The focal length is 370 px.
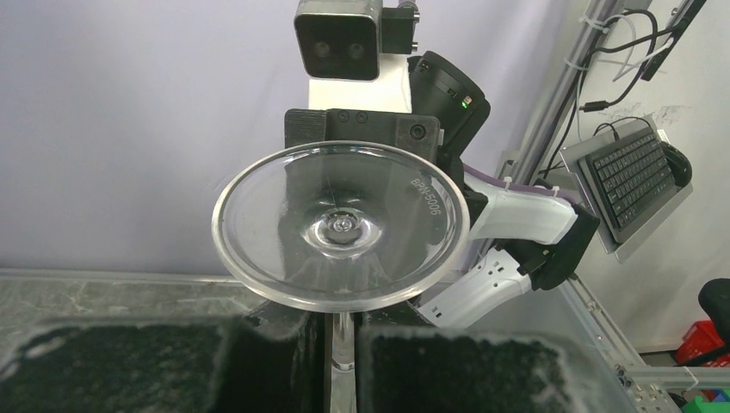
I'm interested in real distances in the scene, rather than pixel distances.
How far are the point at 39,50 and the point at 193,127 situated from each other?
21.4 cm

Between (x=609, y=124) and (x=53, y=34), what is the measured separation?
0.89 m

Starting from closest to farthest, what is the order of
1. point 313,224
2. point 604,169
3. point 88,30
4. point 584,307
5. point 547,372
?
point 547,372 → point 313,224 → point 88,30 → point 604,169 → point 584,307

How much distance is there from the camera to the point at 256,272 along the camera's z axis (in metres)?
0.08

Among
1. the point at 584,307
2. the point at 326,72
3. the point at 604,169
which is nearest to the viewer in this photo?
the point at 326,72

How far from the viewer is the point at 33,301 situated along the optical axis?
639 millimetres

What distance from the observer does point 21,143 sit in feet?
1.91

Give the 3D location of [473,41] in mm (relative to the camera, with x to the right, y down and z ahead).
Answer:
(168, -258, 571)

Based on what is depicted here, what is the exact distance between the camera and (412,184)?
4.37 inches

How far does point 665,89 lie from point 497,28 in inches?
21.70

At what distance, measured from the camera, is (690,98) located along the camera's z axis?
855 mm

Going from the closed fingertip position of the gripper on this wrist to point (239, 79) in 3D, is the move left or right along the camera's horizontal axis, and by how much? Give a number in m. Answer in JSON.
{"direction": "left", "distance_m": 0.182}

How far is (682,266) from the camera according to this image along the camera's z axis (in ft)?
4.12

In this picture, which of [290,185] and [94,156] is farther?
[94,156]

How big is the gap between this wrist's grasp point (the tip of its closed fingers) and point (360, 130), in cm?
6.9

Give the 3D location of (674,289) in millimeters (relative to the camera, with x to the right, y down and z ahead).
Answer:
(1120, 291, 1325)

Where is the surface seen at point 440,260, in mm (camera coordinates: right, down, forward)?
(18, 12, 89)

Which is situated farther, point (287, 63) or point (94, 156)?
point (94, 156)

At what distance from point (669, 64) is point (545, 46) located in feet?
1.42

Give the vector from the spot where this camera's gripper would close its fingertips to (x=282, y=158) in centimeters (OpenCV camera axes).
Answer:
(-1.9, -3.3, -3.3)

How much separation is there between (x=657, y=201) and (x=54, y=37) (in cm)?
98.1

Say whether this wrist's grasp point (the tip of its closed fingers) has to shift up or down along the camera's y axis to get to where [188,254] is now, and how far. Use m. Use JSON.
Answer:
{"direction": "down", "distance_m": 0.075}

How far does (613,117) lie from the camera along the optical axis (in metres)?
0.76

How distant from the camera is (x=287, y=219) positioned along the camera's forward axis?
10.5cm

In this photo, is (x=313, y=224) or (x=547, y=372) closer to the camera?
(x=547, y=372)

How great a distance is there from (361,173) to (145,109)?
0.59 m

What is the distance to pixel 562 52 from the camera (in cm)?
59.3
